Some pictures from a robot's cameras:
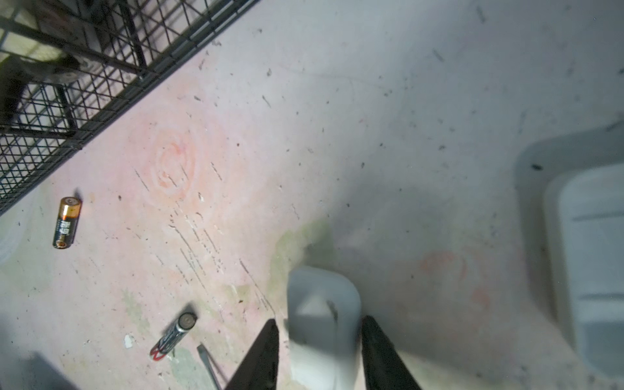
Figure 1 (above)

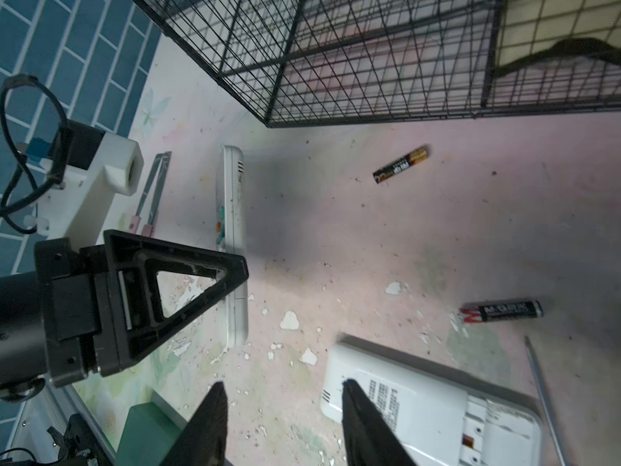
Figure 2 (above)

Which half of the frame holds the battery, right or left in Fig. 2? Right
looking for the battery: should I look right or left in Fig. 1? Left
